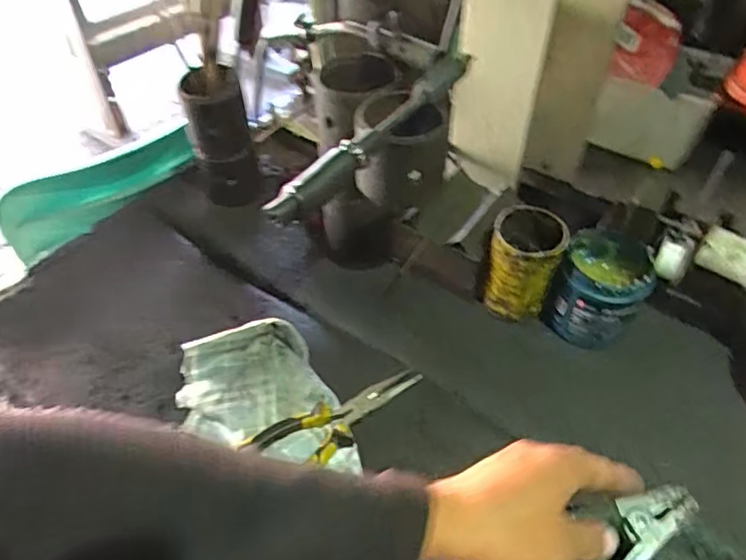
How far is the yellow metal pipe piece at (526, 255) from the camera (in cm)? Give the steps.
Edge pixels: (542, 208), (496, 315)
Actual size: about 13.1 cm
Size in the image = sqrt((542 - 496)^2 + (315 - 208)^2) = 116 px
Focal length: about 570 px
Distance = focal length * actual size / size in the image = 570 * 13.1 / 116 = 64.4 cm
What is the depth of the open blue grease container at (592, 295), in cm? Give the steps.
Edge pixels: (623, 233), (574, 345)
Actual size: about 13.3 cm
Size in the image = sqrt((623 - 574)^2 + (345 - 233)^2) = 122 px
Distance = focal length * actual size / size in the image = 570 * 13.3 / 122 = 62.1 cm
